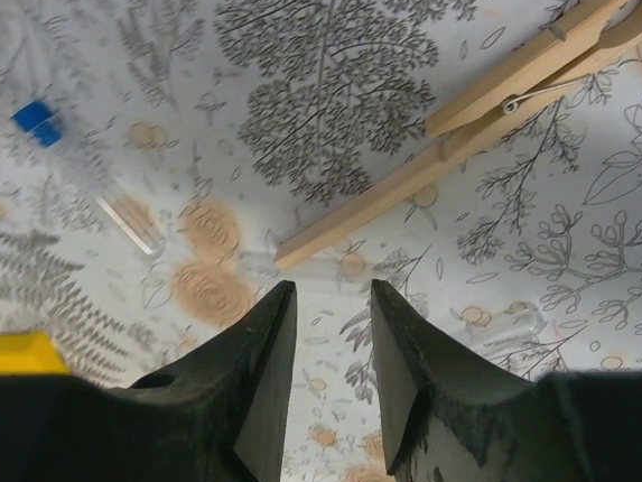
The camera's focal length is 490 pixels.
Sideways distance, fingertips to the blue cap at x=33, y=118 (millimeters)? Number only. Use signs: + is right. -125
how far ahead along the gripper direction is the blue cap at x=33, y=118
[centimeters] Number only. 8.2
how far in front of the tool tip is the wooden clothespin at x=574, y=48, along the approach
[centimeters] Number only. 5.2
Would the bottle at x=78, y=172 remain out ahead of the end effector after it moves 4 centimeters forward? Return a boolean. True
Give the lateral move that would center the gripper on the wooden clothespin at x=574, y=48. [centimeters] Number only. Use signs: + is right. +7.1
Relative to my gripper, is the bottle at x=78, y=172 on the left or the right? left
